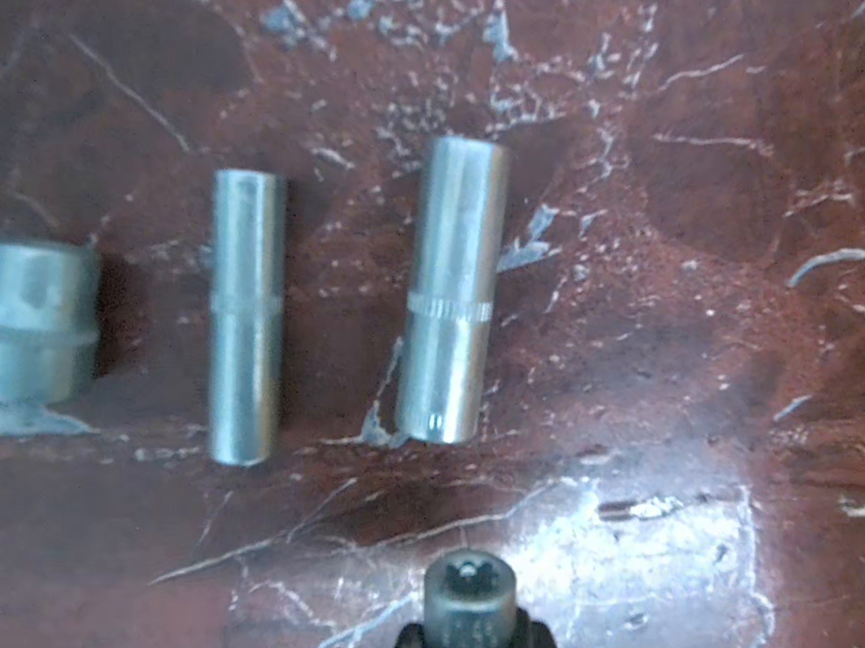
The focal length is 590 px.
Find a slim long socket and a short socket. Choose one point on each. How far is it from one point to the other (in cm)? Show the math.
Slim long socket: pixel (247, 238), depth ~ 9.7 cm
Short socket: pixel (31, 323), depth ~ 9.2 cm
Difference in the image plane ~ 3.4 cm
Depth difference = 9.7 - 9.2 = 0.5 cm
Total distance = sqrt(difference in the image plane**2 + depth difference**2) = sqrt(3.4**2 + 0.5**2) = 3.4 cm
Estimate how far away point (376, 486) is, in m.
0.12
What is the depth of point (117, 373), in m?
0.11
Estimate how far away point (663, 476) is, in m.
0.12
